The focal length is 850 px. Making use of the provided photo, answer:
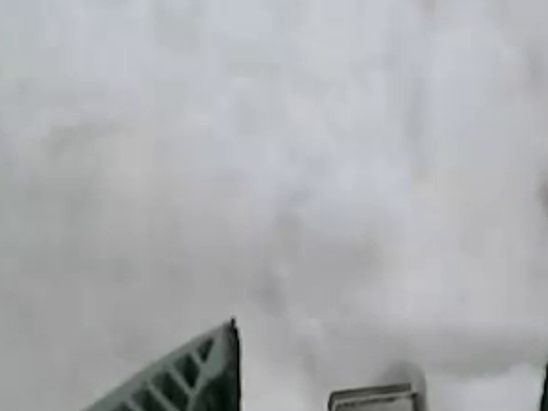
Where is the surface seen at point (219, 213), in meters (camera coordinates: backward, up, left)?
(-0.167, -0.002, 0.011)

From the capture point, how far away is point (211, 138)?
0.552 ft

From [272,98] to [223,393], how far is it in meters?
0.071

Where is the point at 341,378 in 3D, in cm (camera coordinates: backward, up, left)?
(-16.2, -3.3, -1.3)

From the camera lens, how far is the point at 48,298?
17.0cm

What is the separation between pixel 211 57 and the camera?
6.67 inches

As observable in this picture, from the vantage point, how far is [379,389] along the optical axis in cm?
16.0

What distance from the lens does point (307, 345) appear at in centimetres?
16.3

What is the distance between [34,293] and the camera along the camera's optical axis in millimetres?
170

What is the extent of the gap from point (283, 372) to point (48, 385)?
4.6 centimetres

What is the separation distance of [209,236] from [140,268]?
0.015 m

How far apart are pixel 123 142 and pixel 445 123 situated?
6.4 cm

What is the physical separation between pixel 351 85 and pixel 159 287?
55 mm

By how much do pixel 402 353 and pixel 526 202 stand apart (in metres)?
0.037

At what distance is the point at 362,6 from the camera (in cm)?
16.7

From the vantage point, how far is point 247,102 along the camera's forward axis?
6.61 inches

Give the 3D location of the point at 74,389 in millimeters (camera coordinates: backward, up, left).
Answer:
(-168, -36, 39)

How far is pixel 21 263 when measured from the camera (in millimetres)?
171
